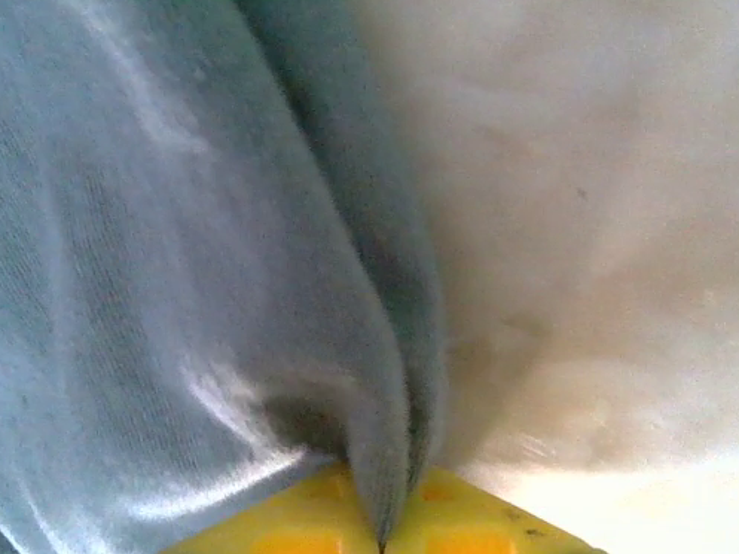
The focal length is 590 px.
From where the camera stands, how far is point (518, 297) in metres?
0.08

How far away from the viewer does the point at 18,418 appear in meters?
0.12

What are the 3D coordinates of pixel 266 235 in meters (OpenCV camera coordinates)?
(-0.013, -0.005, 0.073)

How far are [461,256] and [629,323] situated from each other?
2.2cm

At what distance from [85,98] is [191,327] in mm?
33

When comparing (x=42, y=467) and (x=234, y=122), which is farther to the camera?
(x=42, y=467)

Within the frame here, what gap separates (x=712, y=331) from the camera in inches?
2.63

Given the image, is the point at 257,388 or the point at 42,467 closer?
the point at 257,388

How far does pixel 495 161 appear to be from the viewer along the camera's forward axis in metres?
0.07

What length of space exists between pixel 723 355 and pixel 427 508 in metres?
0.04

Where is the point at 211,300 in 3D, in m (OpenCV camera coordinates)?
(-0.022, 0.003, 0.081)

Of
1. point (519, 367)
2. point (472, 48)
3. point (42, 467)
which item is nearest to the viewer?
point (472, 48)

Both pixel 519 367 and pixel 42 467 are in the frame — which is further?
pixel 42 467

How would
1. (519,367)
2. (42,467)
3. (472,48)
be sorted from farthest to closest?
(42,467), (519,367), (472,48)

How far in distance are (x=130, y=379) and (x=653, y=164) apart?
0.08m

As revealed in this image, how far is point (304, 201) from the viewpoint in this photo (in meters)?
0.07

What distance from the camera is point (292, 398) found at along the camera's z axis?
85 millimetres

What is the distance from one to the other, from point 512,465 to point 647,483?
20 millimetres

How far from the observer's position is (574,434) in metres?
0.08

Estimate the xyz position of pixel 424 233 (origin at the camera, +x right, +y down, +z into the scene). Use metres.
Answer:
(0.007, -0.005, 0.073)

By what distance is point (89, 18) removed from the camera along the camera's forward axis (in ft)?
0.22

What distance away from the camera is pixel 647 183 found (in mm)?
61
